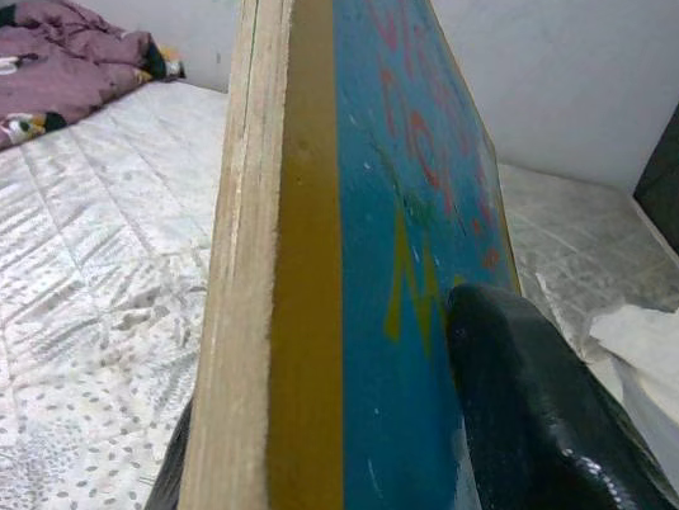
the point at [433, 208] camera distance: 4.9 inches
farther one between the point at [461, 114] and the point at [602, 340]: The point at [602, 340]
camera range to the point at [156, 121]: 45.3 inches
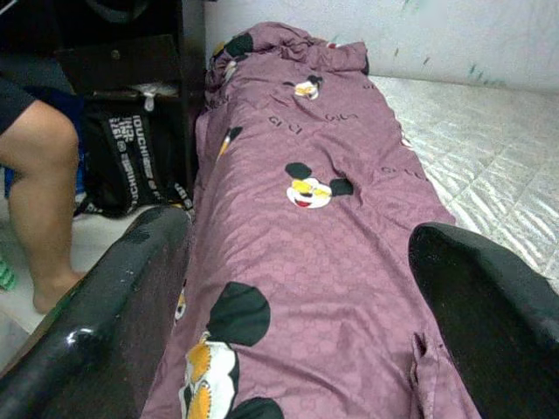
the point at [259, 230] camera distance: 22.3 inches
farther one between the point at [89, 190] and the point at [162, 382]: The point at [89, 190]
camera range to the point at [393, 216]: 24.1 inches
